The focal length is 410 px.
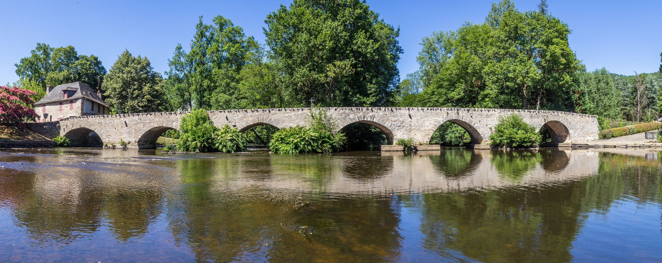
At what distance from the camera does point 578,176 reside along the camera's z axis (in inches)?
589

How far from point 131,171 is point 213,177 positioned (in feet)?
14.7

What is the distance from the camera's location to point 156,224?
7.71 metres

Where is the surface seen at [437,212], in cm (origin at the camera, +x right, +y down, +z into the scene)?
(227, 172, 868)

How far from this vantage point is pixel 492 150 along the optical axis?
35344mm

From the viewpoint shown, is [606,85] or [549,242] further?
[606,85]

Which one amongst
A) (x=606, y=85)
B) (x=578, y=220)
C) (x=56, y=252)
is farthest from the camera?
(x=606, y=85)

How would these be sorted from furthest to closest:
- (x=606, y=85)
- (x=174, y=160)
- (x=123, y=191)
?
1. (x=606, y=85)
2. (x=174, y=160)
3. (x=123, y=191)

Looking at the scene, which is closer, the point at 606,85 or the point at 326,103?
the point at 326,103

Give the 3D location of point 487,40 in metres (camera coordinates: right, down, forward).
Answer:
(15.88, -9.21, 41.48)

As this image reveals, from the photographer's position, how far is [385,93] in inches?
1625

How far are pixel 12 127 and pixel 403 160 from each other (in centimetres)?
4075

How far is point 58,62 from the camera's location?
62.9m

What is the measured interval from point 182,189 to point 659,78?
271 feet

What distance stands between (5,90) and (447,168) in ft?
153

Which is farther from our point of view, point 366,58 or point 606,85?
point 606,85

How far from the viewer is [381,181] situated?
13.7 meters

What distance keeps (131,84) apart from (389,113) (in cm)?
3283

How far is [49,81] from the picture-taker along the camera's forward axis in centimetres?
6036

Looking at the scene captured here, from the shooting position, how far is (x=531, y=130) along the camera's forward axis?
36.0m

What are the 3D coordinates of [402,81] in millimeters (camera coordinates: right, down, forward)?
(13346, -9220, 76442)

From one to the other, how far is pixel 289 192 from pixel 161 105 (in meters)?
47.8

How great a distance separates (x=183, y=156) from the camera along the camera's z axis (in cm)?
2710
